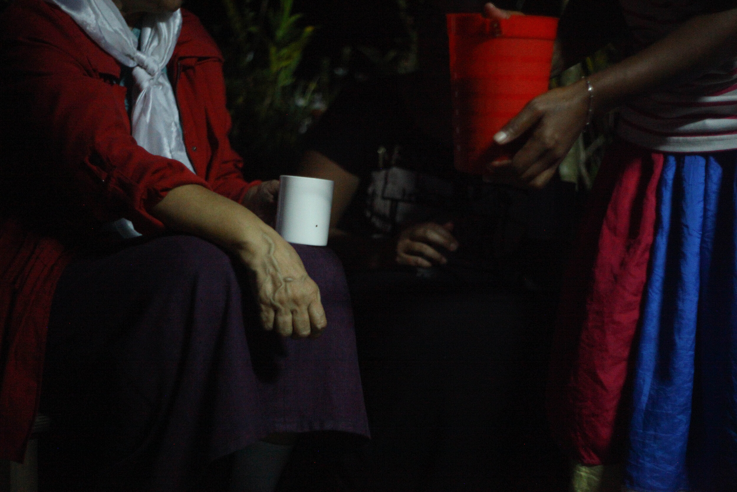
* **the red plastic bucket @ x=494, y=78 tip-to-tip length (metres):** 0.22
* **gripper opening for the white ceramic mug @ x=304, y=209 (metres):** 0.08
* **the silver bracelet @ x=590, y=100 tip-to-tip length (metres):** 0.06
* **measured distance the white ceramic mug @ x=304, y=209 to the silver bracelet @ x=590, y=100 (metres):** 0.44
